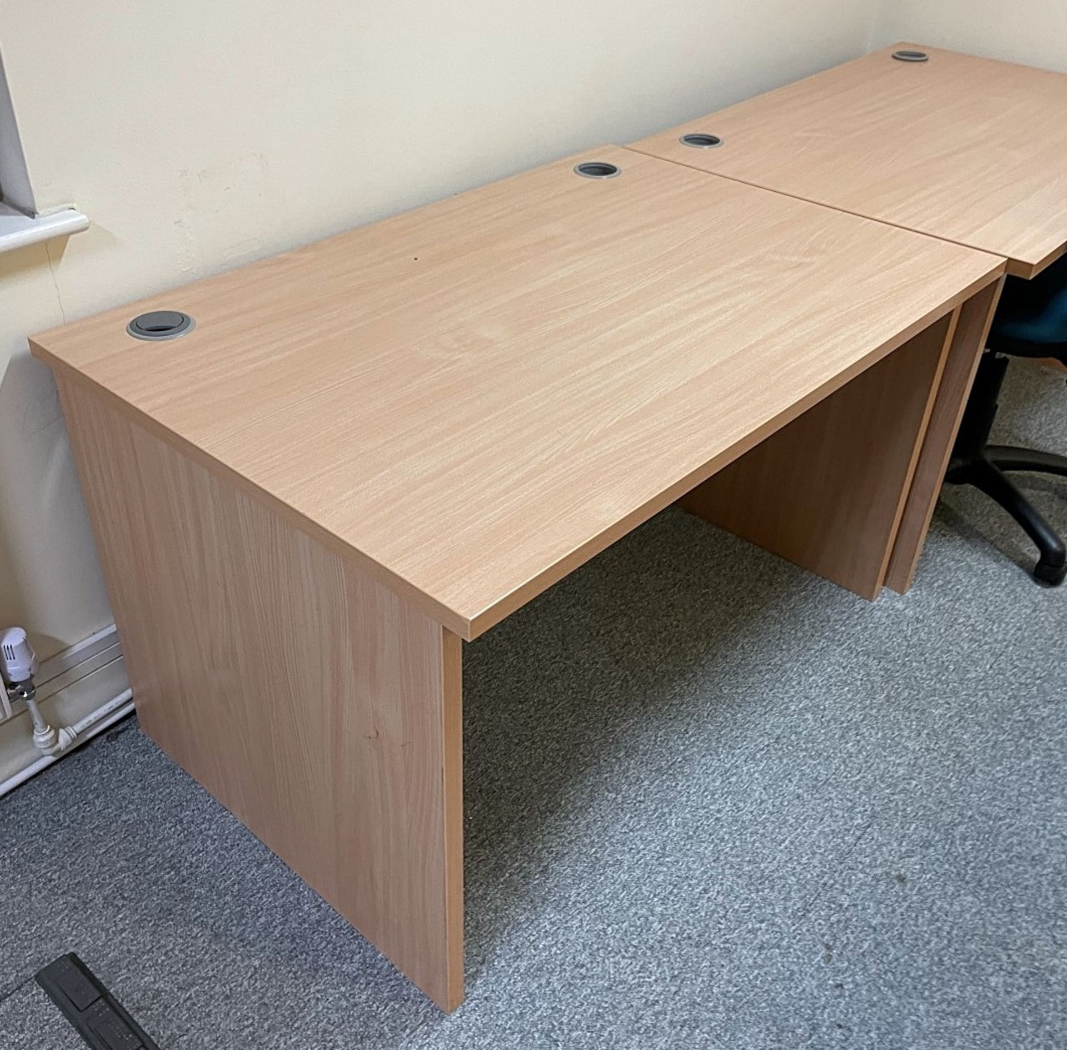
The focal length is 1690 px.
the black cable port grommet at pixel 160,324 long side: 0.1m
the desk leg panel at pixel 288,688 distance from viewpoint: 2.2m
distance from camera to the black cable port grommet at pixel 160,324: 2.3m
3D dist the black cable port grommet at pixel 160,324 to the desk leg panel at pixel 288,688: 0.5m
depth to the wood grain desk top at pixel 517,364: 2.2m
